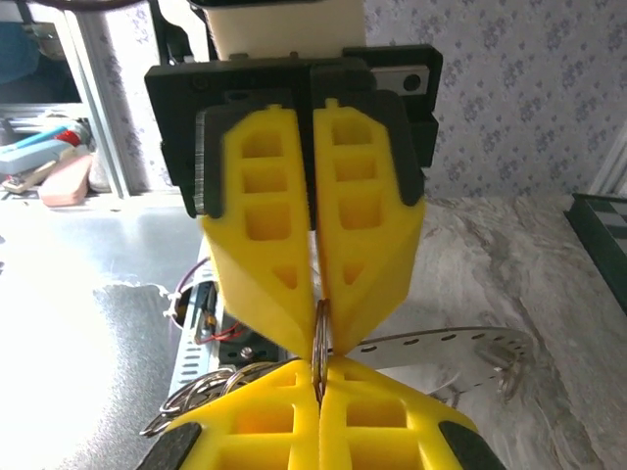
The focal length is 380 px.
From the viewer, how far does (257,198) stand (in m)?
0.092

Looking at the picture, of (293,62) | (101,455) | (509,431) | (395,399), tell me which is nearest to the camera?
(395,399)

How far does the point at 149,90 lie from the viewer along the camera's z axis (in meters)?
0.118

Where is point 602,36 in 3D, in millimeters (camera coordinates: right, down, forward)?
(502, -348, 664)

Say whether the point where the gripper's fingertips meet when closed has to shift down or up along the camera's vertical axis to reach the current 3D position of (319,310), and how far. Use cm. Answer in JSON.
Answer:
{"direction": "up", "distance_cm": 1.9}

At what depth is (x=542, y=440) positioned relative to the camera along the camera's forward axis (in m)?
0.384

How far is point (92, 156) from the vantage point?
0.787 metres

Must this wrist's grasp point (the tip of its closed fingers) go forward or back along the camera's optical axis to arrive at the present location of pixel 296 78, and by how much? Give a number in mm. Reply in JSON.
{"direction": "forward", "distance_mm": 29}

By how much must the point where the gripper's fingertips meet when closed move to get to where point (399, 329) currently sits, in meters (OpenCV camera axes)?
(0.108, 0.086, 0.402)

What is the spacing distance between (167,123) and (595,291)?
645 mm

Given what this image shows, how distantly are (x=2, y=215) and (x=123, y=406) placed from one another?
49.2cm

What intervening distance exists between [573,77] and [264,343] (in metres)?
0.727

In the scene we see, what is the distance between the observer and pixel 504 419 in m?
0.401

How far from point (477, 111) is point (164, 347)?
669 mm

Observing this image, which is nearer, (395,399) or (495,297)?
(395,399)

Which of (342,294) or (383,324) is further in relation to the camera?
(383,324)

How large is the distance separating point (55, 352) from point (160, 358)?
0.127m

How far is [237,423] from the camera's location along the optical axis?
6.9 cm

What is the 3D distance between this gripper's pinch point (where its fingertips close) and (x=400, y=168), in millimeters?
56

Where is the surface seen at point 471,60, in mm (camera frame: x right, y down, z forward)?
(275, -307, 665)

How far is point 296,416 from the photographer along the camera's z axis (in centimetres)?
6.7

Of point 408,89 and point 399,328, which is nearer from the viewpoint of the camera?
point 408,89

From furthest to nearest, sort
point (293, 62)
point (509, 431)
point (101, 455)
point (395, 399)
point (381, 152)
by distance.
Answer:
point (509, 431) → point (101, 455) → point (293, 62) → point (381, 152) → point (395, 399)

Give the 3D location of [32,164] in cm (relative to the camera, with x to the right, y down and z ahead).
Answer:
(-56.1, -14.0, 75.3)

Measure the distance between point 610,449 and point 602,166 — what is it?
0.665 metres

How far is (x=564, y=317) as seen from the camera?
1.692 ft

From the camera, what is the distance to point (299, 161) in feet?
0.324
